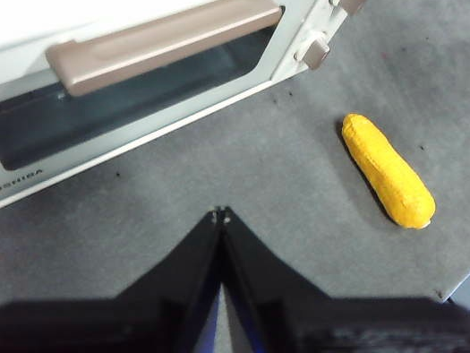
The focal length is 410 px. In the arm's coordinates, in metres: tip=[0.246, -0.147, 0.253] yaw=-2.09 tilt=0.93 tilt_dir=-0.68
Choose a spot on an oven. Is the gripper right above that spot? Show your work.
Oven: pixel (134, 57)
Where the gripper would land: (161, 333)
Gap right in the image ≈ -0.036 m
Gap up in the image ≈ 0.105 m
Image right, in the arm's axes = (cos(yaw), sin(yaw)) = (cos(-2.09), sin(-2.09)) = (-0.496, -0.868)
Image up, in the arm's axes = (-sin(yaw), cos(yaw)) = (0.868, -0.496)
Move = gap right × image right + gap up × image up = -0.036 × (-0.496, -0.868) + 0.105 × (0.868, -0.496) = (0.109, -0.021) m
New position = tip + move = (0.246, -0.147) + (0.109, -0.021) = (0.355, -0.168) m
Distance to move = √(0.109² + (-0.021)²) = 0.111 m
Lined up (within 0.02 m)? 0.111 ≥ 0.02, so no
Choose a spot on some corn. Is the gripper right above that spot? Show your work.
Corn: pixel (387, 169)
Where the gripper would land: (161, 333)
Gap right in the image ≈ 0.210 m
Gap up in the image ≈ 0.146 m
Image right, in the arm's axes = (cos(yaw), sin(yaw)) = (cos(-2.09), sin(-2.09)) = (-0.496, -0.868)
Image up, in the arm's axes = (-sin(yaw), cos(yaw)) = (0.868, -0.496)
Move = gap right × image right + gap up × image up = 0.210 × (-0.496, -0.868) + 0.146 × (0.868, -0.496) = (0.023, -0.255) m
New position = tip + move = (0.246, -0.147) + (0.023, -0.255) = (0.269, -0.402) m
Distance to move = √(0.023² + (-0.255)²) = 0.256 m
Lined up (within 0.02 m)? 0.256 ≥ 0.02, so no
